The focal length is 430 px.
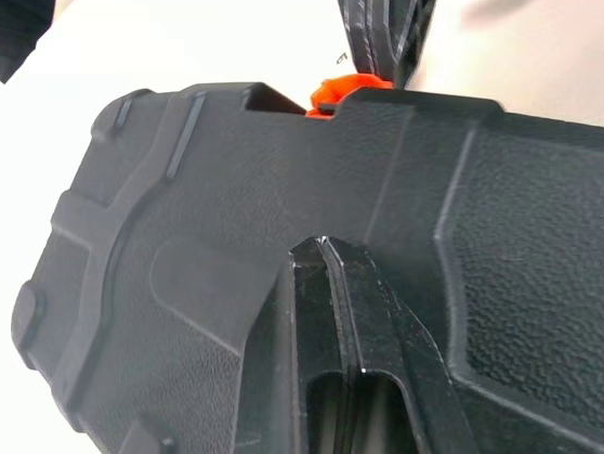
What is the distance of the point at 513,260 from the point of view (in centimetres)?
9.1

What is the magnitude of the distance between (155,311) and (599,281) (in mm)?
127

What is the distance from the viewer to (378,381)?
58 millimetres

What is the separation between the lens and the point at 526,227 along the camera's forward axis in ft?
0.300

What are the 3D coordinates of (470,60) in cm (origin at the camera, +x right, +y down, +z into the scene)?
(6.1, -6.1, 15.8)

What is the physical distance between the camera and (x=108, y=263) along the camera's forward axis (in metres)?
0.174

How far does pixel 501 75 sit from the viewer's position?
150mm

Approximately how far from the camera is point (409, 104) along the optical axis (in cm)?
11.2

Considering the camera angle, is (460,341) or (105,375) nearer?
(460,341)

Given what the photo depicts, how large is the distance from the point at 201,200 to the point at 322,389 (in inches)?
3.98

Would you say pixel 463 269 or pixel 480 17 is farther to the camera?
pixel 480 17

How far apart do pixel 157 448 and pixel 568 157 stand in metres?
0.136

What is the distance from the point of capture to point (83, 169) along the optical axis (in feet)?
0.709

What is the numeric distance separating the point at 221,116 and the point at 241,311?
7.5 centimetres

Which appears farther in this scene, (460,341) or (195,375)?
(195,375)

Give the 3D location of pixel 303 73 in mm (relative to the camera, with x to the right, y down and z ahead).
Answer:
(1, -71, 198)

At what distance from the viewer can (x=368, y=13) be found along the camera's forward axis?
13.4 centimetres
